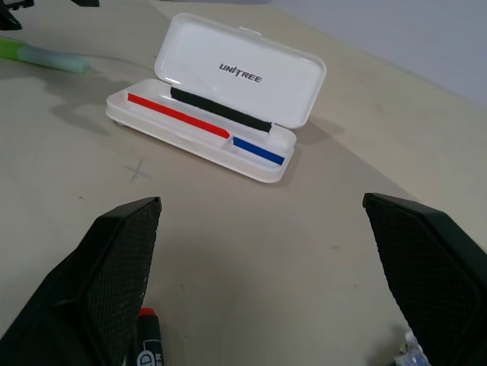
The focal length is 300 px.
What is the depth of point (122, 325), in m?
0.069
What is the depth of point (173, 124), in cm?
30.8
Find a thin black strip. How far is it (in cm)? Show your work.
Pixel: (185, 97)
Edges: (170, 91), (270, 128)
Size in pixels = √((270 − 170)² + (128 − 91)²) = 107 px
Actual size ≈ 12.0 cm
Distance = focal length × actual size ÷ size in pixels = 300 × 12.0 ÷ 107 = 33.6 cm
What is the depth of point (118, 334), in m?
0.067
